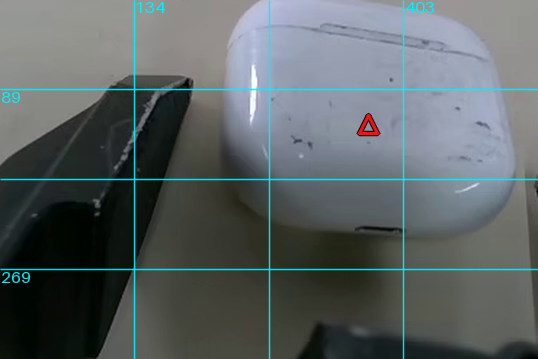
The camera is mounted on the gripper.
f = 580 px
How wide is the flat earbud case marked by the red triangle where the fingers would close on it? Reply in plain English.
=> The flat earbud case marked by the red triangle: about 46 millimetres.
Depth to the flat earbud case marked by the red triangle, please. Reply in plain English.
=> Approximately 88 millimetres.
